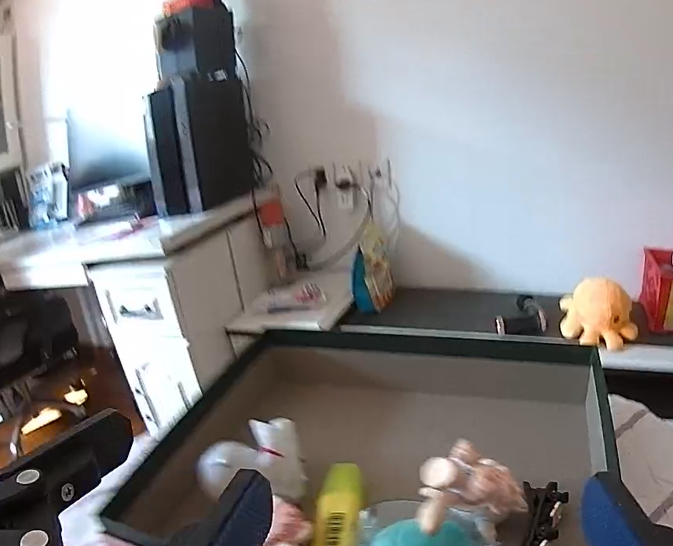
What is the depth separation between the surface at (557, 500) and the surface at (45, 101), the farther of the two? Use cm. Tell me briefly.
The surface at (45, 101) sits 159.6 cm further back.

does the camera sit more than 20 cm from the surface at (307, 488)
Yes

Depth estimate for the surface at (485, 179), please. Use cm. Tell me briefly.
The surface at (485, 179) sits about 126.1 cm away.

Estimate the real-world distance between the surface at (307, 488) and the surface at (557, 500). Use cm. Tell me briefly.
That's roughly 16.0 cm.

Looking at this photo, is the surface at (110, 509) or the surface at (189, 275) farther from where the picture was taken? Tell me briefly.
The surface at (189, 275) is the more distant one.

How far into the scene is the surface at (499, 435), counting from the camera? Use cm. Tell me briefly.
It's 32.0 cm away.

How far apart, point to point, are the surface at (110, 509) and the surface at (189, 275)? Use cm. Tell me briefly.
Somewhere around 95.6 cm.

I'm wondering how far the surface at (499, 435) is from the surface at (485, 179). Use cm. Tell me briefly.
My estimate is 105.2 cm.

